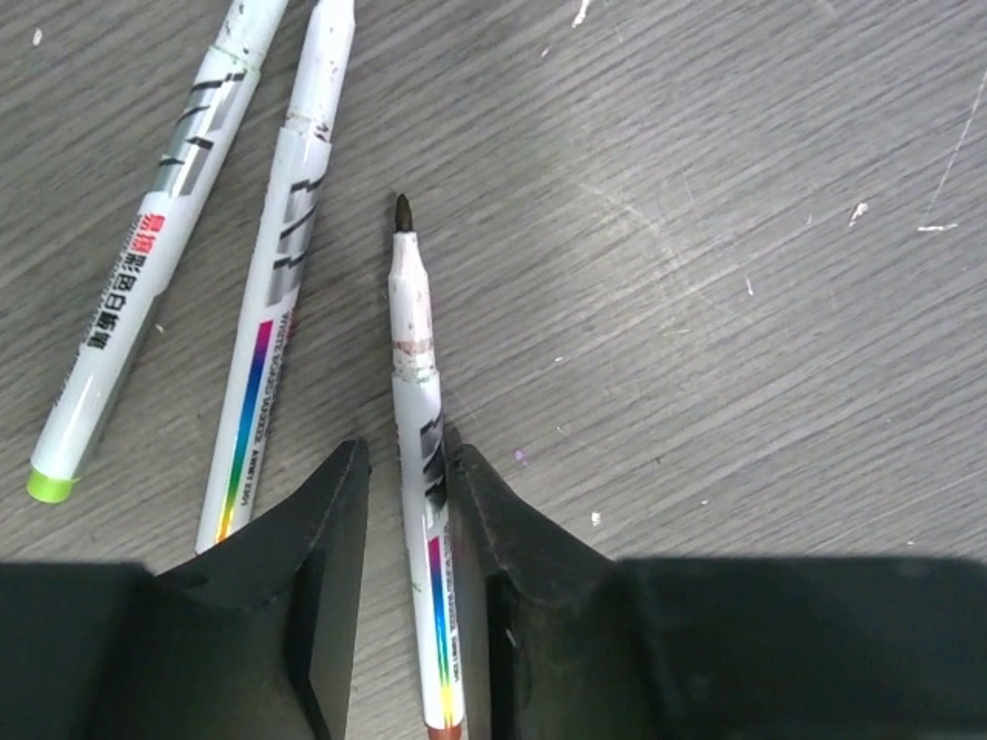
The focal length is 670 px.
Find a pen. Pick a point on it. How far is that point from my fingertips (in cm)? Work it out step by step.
Where the fingertips would meet: pixel (404, 459), depth: about 14.9 cm
Pen: pixel (232, 60), depth: about 11.9 cm
Ahead = object depth - fingertip depth = 11.9 - 14.9 = -3.0 cm
Right of the fingertips: about -3.0 cm
Down from the fingertips: about -7.5 cm
Straight-line distance = sqrt(ahead^2 + right^2 + down^2) = sqrt((-3.0)^2 + (-3.0)^2 + (-7.5)^2) = 8.6 cm
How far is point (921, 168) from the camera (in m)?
0.136
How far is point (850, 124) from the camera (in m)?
0.133
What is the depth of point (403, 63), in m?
0.126
